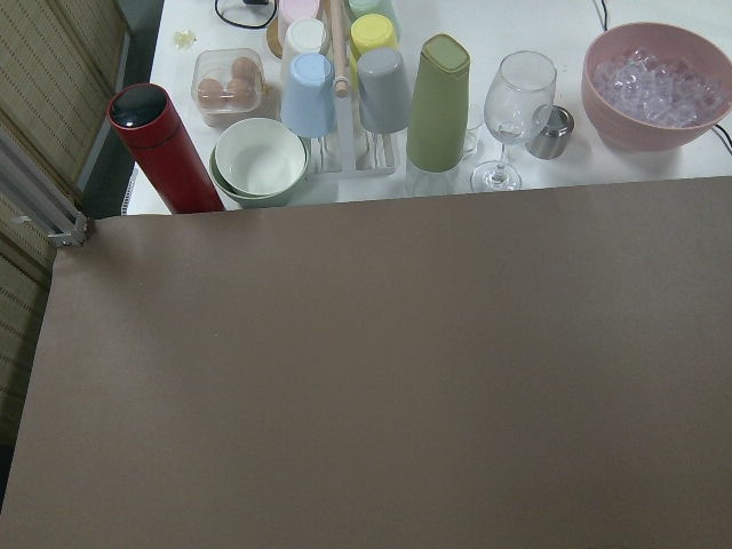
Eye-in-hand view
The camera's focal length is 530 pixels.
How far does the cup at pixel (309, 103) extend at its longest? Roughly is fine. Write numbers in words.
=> ten centimetres
